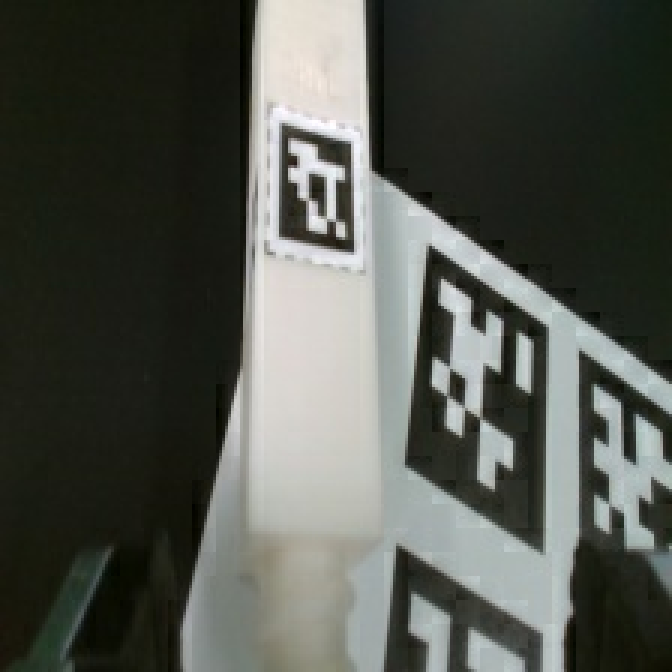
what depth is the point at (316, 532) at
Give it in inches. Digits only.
4.0
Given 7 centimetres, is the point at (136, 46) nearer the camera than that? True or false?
False
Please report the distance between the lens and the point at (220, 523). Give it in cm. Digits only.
12.3
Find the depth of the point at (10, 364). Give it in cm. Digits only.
11.8
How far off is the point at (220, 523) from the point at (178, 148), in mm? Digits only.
67
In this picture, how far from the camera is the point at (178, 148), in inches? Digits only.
5.8
